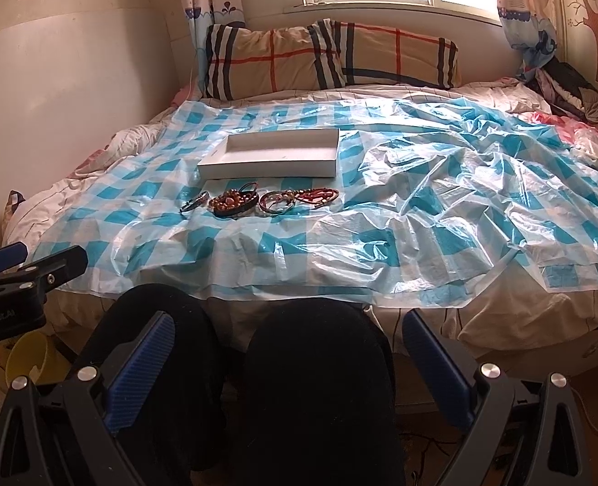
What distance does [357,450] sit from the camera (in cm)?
16.1

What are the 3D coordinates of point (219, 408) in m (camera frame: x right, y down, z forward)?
(-0.078, 0.166, 0.238)

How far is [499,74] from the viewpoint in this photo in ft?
3.26

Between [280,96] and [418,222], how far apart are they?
994 millimetres

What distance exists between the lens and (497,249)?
264 mm

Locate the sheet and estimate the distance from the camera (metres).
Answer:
(423, 227), 0.340 metres

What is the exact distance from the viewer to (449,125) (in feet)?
2.08

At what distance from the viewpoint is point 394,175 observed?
460 millimetres

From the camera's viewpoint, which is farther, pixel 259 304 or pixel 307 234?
pixel 307 234

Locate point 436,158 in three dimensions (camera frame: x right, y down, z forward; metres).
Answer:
(0.264, -0.160, 0.473)

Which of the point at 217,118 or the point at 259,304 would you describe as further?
the point at 217,118

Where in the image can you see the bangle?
[195,202]

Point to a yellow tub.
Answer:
(31, 363)

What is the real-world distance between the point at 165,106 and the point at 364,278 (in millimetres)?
1443

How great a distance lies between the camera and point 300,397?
20.0 centimetres

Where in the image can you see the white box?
(270, 158)

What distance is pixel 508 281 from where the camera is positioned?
0.24m

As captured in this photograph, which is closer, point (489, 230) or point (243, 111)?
point (489, 230)

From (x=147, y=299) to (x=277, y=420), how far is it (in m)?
0.19

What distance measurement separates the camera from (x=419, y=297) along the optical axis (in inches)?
10.91

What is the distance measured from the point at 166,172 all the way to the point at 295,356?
21.79 inches
